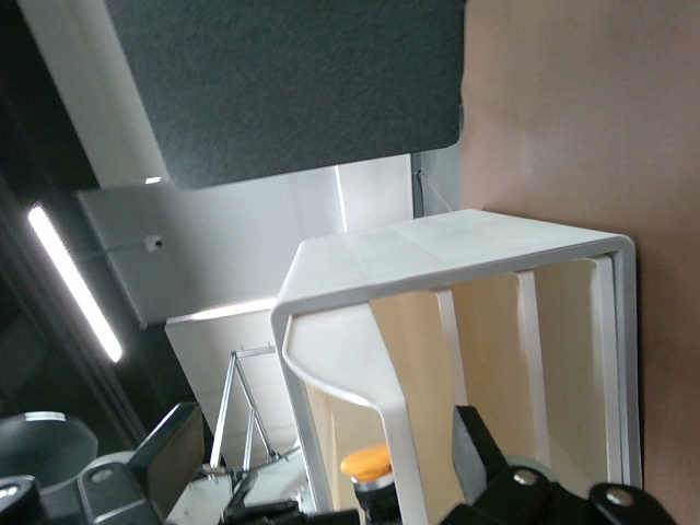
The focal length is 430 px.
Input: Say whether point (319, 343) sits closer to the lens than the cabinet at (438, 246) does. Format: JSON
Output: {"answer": true}
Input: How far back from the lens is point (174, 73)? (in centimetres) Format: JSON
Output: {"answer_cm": 240.9}
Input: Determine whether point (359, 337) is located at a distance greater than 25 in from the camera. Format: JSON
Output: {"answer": false}
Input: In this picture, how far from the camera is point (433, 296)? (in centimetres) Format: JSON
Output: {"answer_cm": 35.0}
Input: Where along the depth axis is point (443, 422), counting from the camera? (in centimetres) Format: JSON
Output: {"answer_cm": 40.6}
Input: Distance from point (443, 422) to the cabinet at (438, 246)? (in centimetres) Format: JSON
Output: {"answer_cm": 17.0}
